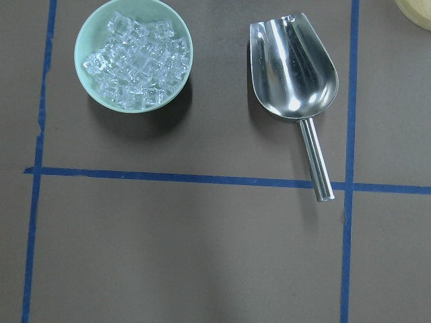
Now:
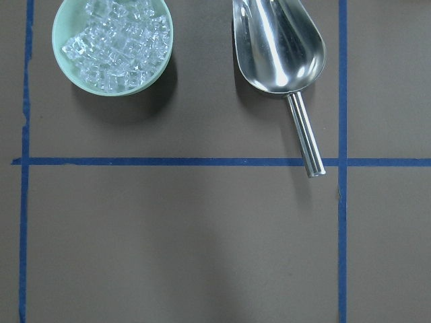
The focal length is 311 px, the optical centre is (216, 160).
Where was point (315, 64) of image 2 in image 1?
[327, 92]
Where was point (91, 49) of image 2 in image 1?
[110, 65]
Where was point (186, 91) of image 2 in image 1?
[200, 110]
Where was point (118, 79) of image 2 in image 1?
[136, 96]
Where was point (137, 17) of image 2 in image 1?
[157, 37]
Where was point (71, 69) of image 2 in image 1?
[90, 84]
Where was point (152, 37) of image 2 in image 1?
[171, 57]
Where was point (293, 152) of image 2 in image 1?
[302, 174]
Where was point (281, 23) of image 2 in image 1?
[295, 50]
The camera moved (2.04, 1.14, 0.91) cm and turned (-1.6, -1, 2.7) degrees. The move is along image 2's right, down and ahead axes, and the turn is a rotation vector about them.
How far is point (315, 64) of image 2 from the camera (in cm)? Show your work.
In image 1: (327, 92)
Lens distortion: small
Corrected for the turn = (327, 92) rotated by (1.6, 1, -2.7) degrees = (330, 77)
Shift in x = 330 - 315 = 15 px
Pixels from centre = 330 - 216 = 114 px
Depth = (focal length · move right - pixels from centre · move ahead) / shift = (311 · 2.04 - 114 · 0.91) / 15 = (634.44 - 103.74) / 15 = 530.7 / 15 = 35.4 cm
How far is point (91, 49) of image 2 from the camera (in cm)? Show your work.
In image 1: (110, 65)
Lens distortion: small
Corrected for the turn = (110, 65) rotated by (1.6, 1, -2.7) degrees = (111, 61)
Shift in x = 111 - 91 = 20 px
Pixels from centre = 111 - 216 = -105 px
Depth = (focal length · move right - pixels from centre · move ahead) / shift = (311 · 2.04 - (-105) · 0.91) / 20 = (634.44 - (-95.55)) / 20 = 729.99 / 20 = 36.5 cm
